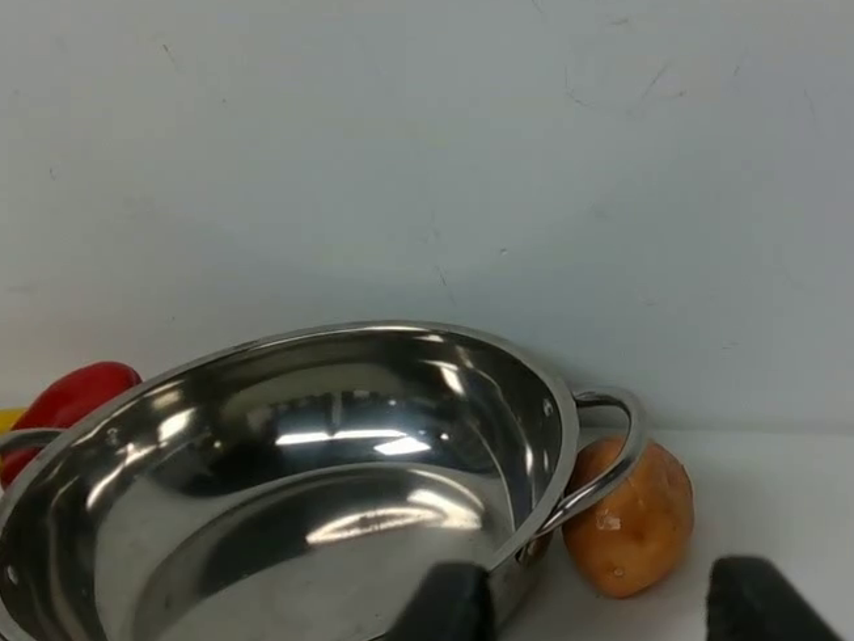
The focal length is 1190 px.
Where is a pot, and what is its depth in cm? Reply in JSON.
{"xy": [208, 544], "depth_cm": 62.8}
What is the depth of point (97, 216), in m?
0.703
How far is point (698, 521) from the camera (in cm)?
59.0
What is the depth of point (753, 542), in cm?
56.9
